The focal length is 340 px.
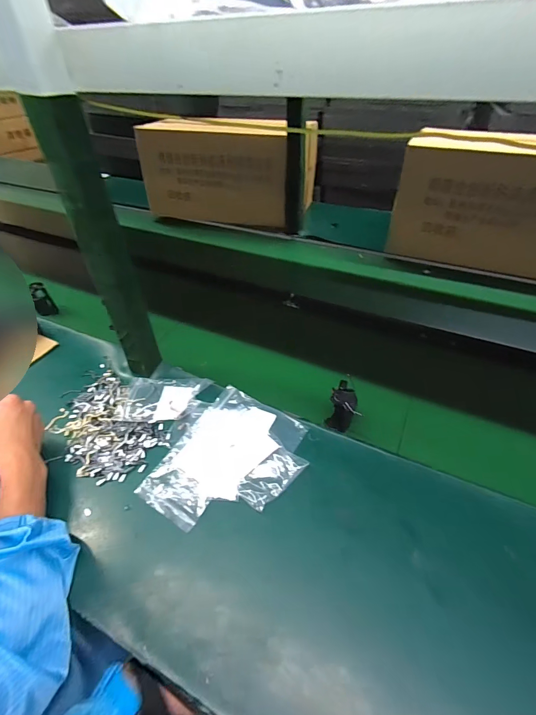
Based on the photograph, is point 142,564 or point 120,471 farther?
point 120,471

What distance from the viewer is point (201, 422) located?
0.54 meters

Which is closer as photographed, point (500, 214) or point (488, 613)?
point (488, 613)

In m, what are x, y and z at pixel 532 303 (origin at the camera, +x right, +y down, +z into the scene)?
(0.676, -0.139, 0.879)

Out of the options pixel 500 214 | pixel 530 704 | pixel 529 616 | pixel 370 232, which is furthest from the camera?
pixel 370 232

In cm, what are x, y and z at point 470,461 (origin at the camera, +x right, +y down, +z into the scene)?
(28.4, 14.6, 48.3)

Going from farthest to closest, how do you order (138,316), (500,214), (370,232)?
(370,232), (500,214), (138,316)

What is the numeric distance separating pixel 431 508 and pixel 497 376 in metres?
0.37

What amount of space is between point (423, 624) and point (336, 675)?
0.10 meters

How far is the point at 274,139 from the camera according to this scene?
0.94 meters

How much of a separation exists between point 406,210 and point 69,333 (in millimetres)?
855

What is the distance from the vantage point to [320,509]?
17.53 inches

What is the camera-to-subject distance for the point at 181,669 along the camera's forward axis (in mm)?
336

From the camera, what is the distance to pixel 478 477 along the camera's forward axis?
47.1cm

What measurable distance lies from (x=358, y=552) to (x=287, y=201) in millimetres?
938

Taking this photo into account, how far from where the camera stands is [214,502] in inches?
17.77

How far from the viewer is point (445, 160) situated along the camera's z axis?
80.6 centimetres

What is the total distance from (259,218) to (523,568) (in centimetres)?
105.7

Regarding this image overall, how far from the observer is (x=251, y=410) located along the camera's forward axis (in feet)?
1.81

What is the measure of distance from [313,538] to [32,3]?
617mm

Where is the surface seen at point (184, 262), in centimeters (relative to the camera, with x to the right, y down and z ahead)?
(-28.1, -32.0, 115.9)

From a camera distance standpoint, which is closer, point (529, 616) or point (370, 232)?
point (529, 616)

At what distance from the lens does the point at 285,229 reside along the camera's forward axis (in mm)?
1103
